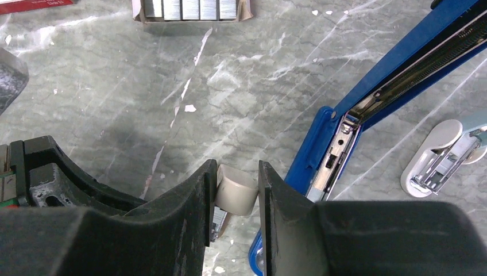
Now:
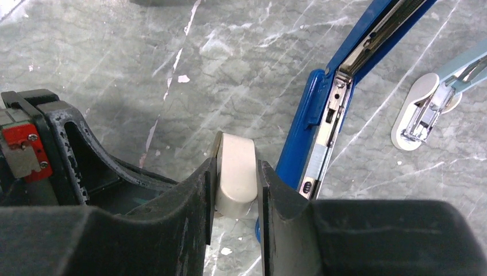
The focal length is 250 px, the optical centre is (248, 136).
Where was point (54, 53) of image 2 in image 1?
[75, 78]
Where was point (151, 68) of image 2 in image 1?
[160, 96]
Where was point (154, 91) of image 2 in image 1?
[162, 118]
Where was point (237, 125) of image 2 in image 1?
[239, 156]
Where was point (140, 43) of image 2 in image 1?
[151, 72]
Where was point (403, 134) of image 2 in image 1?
[413, 180]
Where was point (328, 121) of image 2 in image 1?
[328, 165]
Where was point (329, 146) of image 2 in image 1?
[326, 191]
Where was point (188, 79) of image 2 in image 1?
[194, 109]
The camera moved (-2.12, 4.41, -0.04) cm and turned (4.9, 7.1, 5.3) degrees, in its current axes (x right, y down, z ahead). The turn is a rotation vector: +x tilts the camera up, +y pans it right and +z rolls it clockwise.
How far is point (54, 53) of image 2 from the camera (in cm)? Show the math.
Same point in image 1: (75, 78)
Lens distortion: small
Without the rotation = (75, 78) rotated by (-4.9, -7.1, -5.3) degrees = (23, 114)
Disparity in y = 114 - 53 = 61 px
Pixels from centre = 114 - 136 = -22 px
Depth = (focal length × move down - pixels from centre × move ahead) / disparity = (250 × 4.41 - (-22) × (-0.04)) / 61 = (1102.5 - 0.88) / 61 = 1101.62 / 61 = 18.1 cm
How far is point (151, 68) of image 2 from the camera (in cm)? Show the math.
Same point in image 1: (160, 96)
Lens distortion: small
Without the rotation = (160, 96) rotated by (-4.9, -7.1, -5.3) degrees = (122, 126)
Disparity in y = 126 - 68 = 58 px
Pixels from centre = 126 - 136 = -10 px
Depth = (focal length × move down - pixels from centre × move ahead) / disparity = (250 × 4.41 - (-10) × (-0.04)) / 58 = (1102.5 - 0.4) / 58 = 1102.1 / 58 = 19.0 cm
